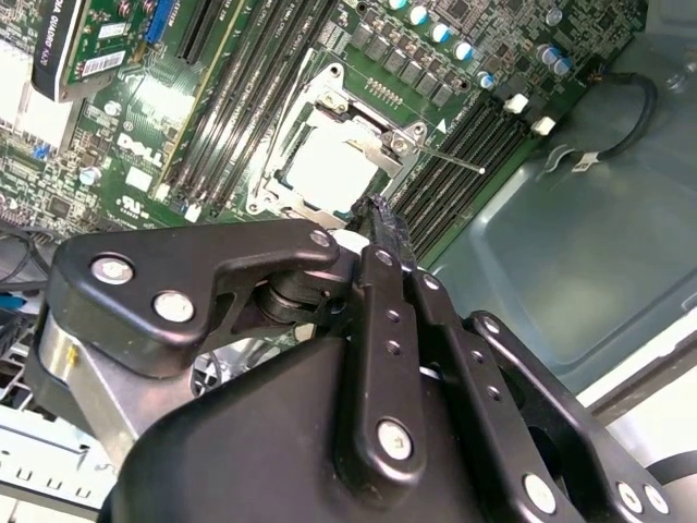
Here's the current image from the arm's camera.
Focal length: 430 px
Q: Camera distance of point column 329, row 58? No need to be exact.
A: Judging by eye, point column 329, row 58 is 22 centimetres from the camera.
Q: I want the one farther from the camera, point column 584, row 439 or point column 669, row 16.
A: Given point column 584, row 439 and point column 669, row 16, the farther one from the lens is point column 669, row 16.
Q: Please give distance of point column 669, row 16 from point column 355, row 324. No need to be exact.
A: The vector from point column 669, row 16 to point column 355, row 324 has a length of 17 centimetres.
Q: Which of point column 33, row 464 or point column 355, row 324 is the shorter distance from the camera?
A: Of point column 33, row 464 and point column 355, row 324, the lower depth value goes to point column 355, row 324.
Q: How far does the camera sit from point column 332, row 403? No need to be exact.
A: The estimated depth of point column 332, row 403 from the camera is 8 centimetres.
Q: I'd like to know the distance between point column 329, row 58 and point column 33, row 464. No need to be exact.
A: Point column 329, row 58 and point column 33, row 464 are 30 centimetres apart.
